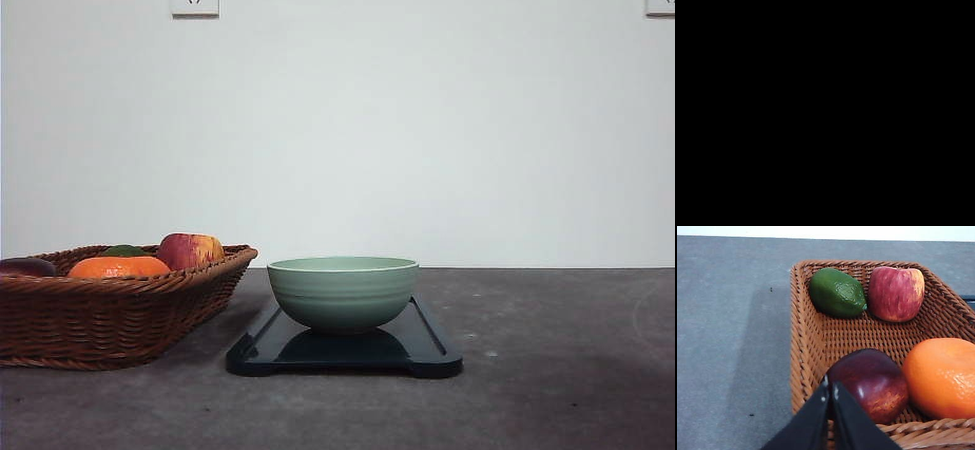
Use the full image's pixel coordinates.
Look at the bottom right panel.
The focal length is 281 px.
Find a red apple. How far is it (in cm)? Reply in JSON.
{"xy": [895, 293], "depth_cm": 33.5}
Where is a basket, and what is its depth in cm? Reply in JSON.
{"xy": [803, 354], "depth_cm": 22.4}
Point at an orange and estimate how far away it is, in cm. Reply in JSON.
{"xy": [951, 377], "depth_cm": 21.2}
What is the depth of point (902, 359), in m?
0.316
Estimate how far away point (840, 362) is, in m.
0.218
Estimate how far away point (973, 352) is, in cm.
23.1
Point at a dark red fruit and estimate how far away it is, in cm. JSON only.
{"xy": [872, 382], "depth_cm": 20.0}
